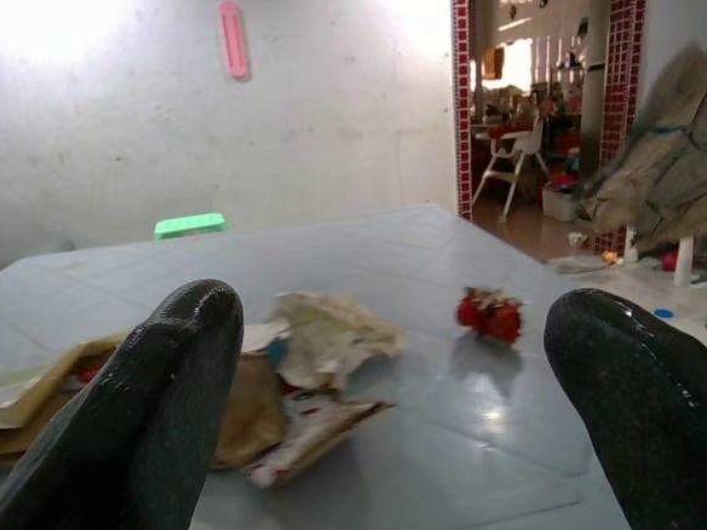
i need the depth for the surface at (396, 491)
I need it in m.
0.261 m, roughly.
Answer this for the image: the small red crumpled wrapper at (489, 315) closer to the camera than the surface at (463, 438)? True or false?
false
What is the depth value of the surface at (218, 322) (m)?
0.088 m from the camera.
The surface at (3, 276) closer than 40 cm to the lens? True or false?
false
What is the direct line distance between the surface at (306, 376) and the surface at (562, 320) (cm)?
approx 28.5 cm
